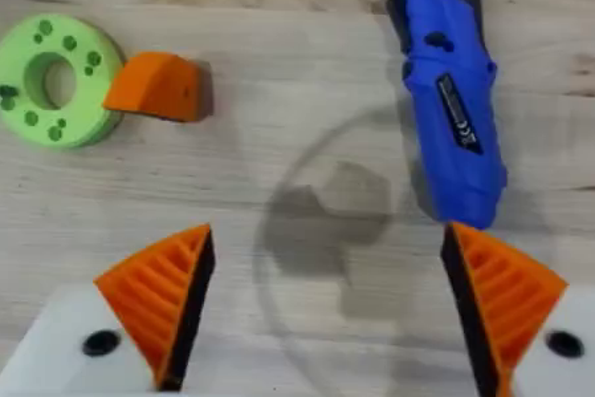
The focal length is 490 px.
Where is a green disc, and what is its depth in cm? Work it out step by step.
Location: (48, 80)
Opposite edges: (52, 145), (61, 13)
Apparent size = √((61 - 52)² + (145 - 13)²) = 132 px
Physical size ≈ 8.6 cm
Distance from the camera = focal length × physical size / apparent size = 490 × 8.6 / 132 = 31.9 cm
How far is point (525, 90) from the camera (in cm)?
31.7
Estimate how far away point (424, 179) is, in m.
0.33
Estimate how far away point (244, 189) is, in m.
0.34
